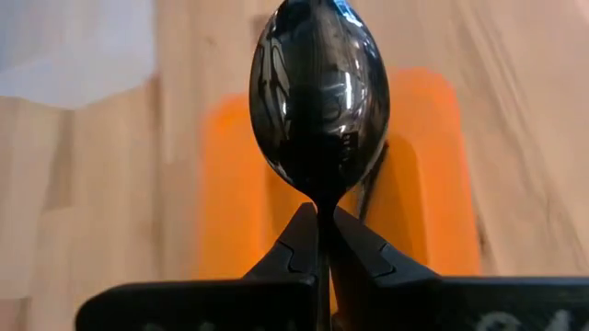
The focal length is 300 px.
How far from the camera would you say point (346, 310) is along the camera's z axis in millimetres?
78

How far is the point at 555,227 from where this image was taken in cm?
16.8

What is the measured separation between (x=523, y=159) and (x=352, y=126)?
15.3 centimetres

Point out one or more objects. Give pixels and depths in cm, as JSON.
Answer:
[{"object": "orange bin", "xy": [231, 185], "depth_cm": 22.4}, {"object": "black spoon", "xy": [319, 102], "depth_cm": 8.3}]

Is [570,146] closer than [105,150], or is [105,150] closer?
[570,146]

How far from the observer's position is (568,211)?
16.8 centimetres

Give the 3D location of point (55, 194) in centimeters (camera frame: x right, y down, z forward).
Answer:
(-22.1, 2.6, 26.6)

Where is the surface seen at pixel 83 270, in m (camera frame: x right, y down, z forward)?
(-0.178, 0.086, 0.241)

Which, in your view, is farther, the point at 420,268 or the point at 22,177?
the point at 22,177

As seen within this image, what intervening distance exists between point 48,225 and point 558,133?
39.3 centimetres

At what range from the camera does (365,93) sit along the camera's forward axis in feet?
0.282

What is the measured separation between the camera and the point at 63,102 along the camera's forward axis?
28.8cm

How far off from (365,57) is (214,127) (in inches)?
6.88

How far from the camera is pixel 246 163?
22.5 centimetres

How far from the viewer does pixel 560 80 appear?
183mm

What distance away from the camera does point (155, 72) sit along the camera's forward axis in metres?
0.268

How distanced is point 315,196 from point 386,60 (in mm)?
160

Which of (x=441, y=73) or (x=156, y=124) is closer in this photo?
(x=441, y=73)
